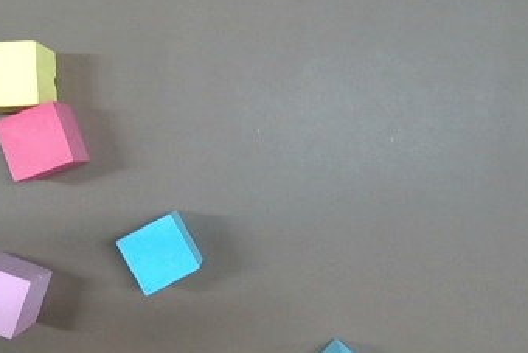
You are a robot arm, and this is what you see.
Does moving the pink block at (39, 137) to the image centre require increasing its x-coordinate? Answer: Yes.
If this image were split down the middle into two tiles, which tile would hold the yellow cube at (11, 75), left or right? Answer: Left.
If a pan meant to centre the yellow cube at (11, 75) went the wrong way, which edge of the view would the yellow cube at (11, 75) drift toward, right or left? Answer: Left.
